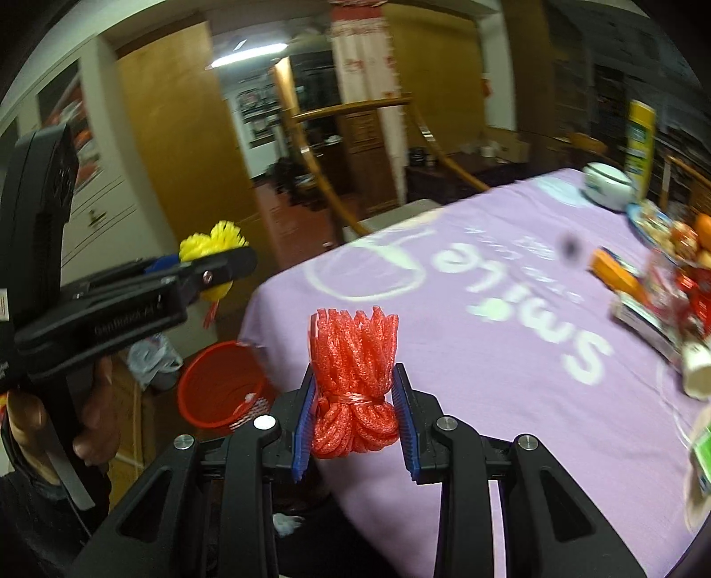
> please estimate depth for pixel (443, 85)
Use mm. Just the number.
1539
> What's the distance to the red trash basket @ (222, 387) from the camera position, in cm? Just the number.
57.0
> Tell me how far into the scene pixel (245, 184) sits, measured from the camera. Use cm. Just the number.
139.0
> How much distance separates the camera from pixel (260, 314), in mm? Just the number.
332
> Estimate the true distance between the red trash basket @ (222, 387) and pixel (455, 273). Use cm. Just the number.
55.9
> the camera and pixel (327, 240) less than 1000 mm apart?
Nope.
